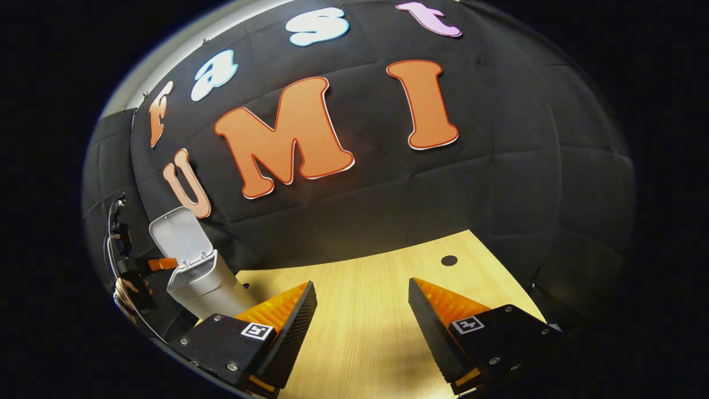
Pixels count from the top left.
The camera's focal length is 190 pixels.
the point at (263, 120) vs the point at (358, 272) nearer - The point at (263, 120)
bin position in the image - (204, 288)
bare wooden table pixel - (365, 291)
